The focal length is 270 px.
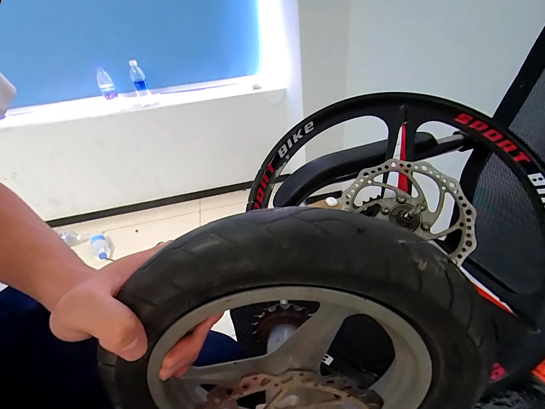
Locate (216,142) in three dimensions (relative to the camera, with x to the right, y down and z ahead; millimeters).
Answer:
(-299, -330, 1433)

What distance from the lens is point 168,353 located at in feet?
0.61

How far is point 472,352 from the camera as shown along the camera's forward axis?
173 millimetres

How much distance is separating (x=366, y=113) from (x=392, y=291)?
33.6 centimetres

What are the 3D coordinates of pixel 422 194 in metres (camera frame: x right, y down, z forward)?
(0.182, -0.012, 0.323)

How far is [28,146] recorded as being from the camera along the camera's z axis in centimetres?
129.3

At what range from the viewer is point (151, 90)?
1.39 meters

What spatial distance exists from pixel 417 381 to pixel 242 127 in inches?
51.07

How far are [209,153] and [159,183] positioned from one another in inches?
13.89

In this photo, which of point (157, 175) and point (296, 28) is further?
point (157, 175)

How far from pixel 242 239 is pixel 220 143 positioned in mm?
1351

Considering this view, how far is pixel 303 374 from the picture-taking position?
6.18 inches

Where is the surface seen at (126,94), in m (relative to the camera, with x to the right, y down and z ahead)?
(-0.745, -0.558, 1.358)

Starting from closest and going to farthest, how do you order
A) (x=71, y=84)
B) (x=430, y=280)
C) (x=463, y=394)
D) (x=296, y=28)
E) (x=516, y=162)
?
(x=430, y=280)
(x=463, y=394)
(x=516, y=162)
(x=296, y=28)
(x=71, y=84)

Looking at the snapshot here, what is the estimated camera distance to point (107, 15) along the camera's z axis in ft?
4.25

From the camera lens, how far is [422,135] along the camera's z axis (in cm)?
43.6

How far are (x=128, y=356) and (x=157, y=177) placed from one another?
58.86 inches

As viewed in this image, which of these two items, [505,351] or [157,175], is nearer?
[505,351]

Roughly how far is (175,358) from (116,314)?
0.194 ft

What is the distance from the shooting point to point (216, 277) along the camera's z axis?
0.15m

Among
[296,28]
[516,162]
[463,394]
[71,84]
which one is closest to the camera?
[463,394]

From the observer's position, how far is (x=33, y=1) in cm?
124.1

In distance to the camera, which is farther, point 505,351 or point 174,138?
point 174,138
